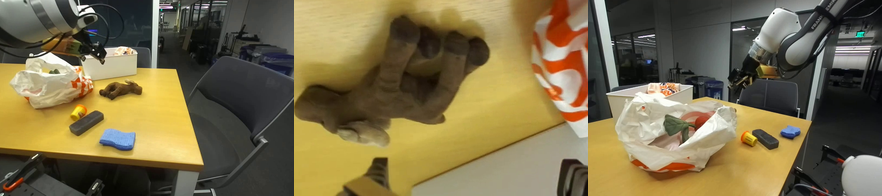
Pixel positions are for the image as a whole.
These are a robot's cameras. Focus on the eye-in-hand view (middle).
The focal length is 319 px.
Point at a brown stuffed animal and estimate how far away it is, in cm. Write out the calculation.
Location: (379, 101)
Endpoints: (336, 135), (464, 35)
Size in the image = sqrt((464 - 336)^2 + (135 - 35)^2) = 162 px
True size: about 19.0 cm
Distance = focal length * true size / size in the image = 319 * 19.0 / 162 = 37.4 cm
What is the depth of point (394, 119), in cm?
47.7
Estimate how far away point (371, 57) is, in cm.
37.7
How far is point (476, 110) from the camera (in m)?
0.47
